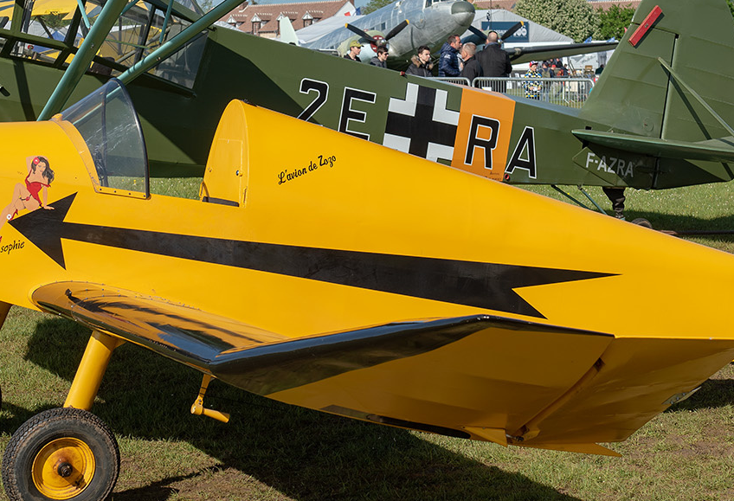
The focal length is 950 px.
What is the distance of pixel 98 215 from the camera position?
4.52 metres

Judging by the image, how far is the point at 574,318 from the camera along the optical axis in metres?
4.51

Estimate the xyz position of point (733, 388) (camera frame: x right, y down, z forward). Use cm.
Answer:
(244, 92, 639)

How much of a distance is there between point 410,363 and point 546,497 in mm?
2031

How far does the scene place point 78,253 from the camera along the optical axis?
452cm

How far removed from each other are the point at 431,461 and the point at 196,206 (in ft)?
6.15

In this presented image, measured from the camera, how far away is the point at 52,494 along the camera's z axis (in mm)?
4280

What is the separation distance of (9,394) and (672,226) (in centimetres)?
822

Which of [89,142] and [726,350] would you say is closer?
[726,350]

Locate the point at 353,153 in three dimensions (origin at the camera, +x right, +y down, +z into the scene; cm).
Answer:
(-6, -46, 451)

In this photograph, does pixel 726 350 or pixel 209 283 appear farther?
pixel 209 283

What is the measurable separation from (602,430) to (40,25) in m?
6.30

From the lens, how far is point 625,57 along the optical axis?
1013 cm

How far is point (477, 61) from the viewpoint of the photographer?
698 inches

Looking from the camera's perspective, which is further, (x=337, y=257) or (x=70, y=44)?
(x=70, y=44)

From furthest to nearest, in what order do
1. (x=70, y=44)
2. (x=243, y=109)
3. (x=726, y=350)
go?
(x=70, y=44), (x=243, y=109), (x=726, y=350)

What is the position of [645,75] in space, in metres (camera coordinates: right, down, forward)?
(2.97, -1.87, 10.13)

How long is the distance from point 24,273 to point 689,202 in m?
10.7

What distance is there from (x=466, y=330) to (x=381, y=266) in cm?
175

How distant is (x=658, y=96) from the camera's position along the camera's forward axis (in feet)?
33.4

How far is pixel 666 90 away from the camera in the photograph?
10.2 m

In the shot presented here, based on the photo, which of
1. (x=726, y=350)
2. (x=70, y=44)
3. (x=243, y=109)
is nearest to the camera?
(x=726, y=350)

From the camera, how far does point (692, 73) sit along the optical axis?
33.3 ft
